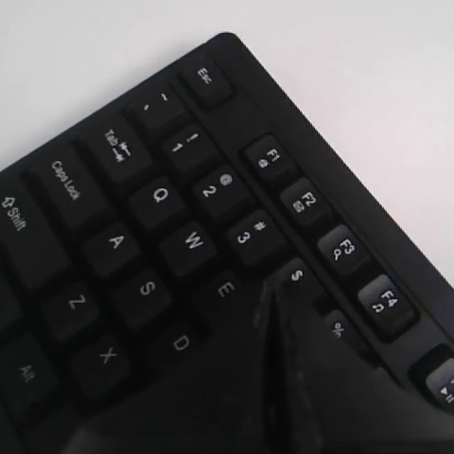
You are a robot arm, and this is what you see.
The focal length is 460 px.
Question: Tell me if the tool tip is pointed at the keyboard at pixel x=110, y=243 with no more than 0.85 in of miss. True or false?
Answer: false

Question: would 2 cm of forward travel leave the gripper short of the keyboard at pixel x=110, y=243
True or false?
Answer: true

